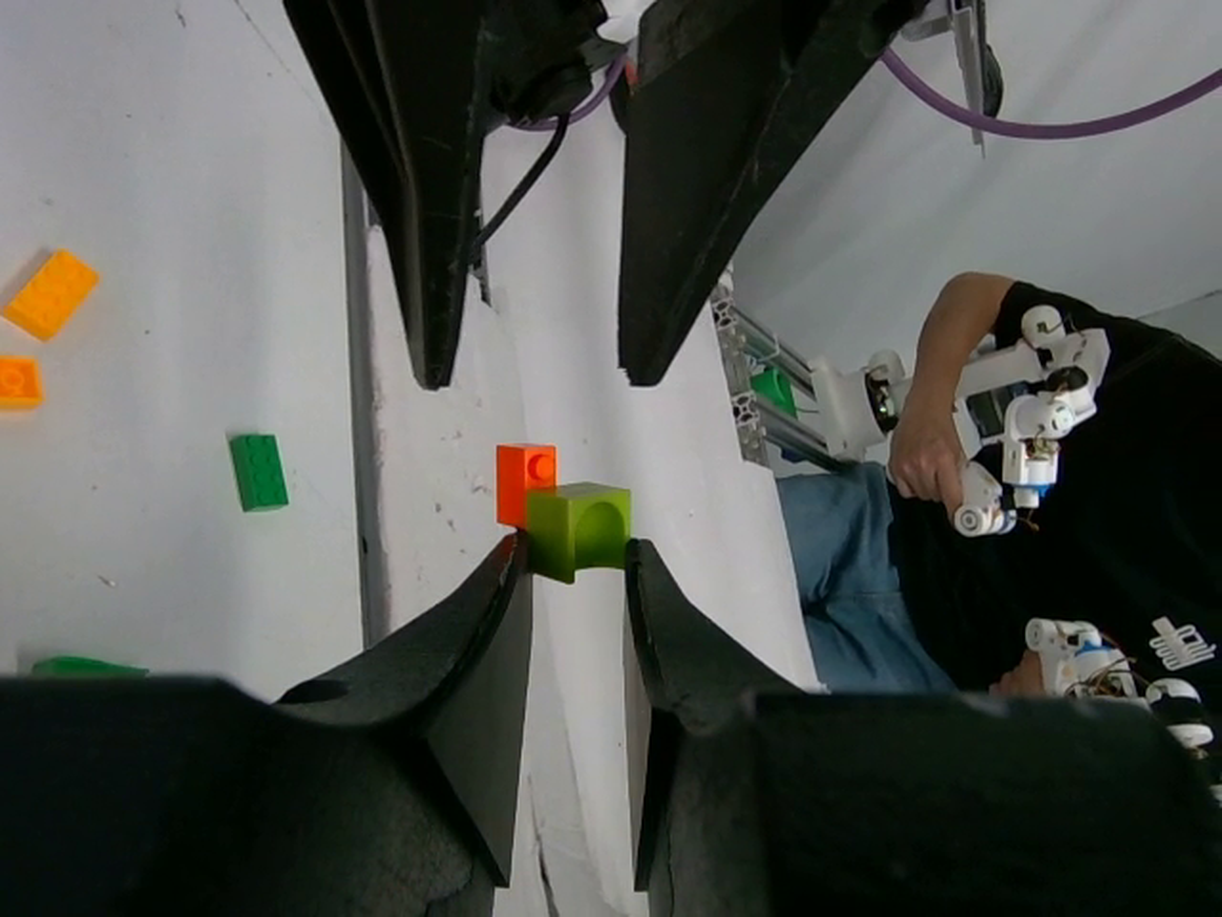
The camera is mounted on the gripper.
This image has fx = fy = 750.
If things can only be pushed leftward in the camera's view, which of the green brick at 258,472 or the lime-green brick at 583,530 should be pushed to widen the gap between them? the green brick
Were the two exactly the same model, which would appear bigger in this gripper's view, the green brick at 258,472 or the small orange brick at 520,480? the small orange brick
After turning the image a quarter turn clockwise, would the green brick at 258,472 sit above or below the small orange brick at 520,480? above
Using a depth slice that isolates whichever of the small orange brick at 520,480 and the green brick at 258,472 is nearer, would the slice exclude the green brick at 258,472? yes
